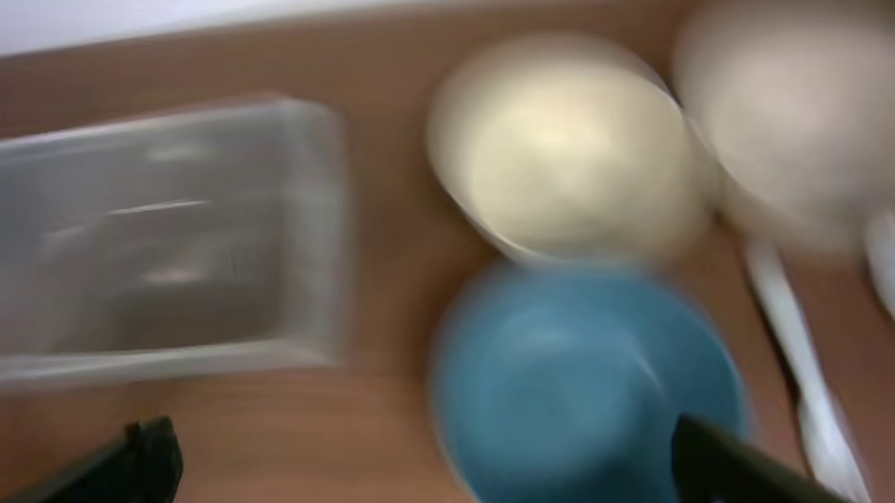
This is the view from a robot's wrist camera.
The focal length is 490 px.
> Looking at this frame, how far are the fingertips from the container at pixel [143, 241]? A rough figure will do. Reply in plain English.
Distance is 43 centimeters.
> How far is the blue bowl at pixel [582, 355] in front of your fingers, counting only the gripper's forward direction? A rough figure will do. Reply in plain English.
The blue bowl: 21 centimeters.
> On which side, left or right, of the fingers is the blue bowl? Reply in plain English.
Right, judging by the image.
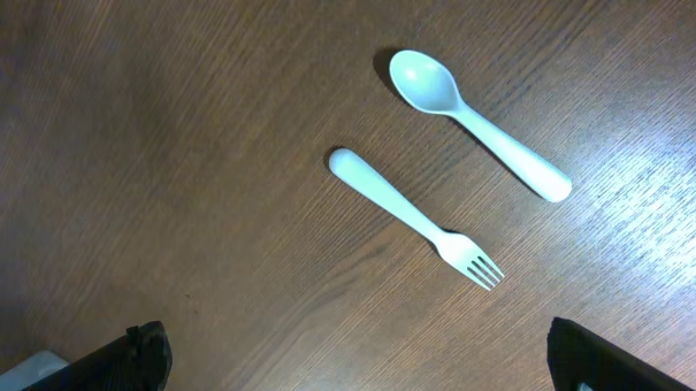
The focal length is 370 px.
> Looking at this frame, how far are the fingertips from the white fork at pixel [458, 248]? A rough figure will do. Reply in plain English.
Distance is 21 centimeters.
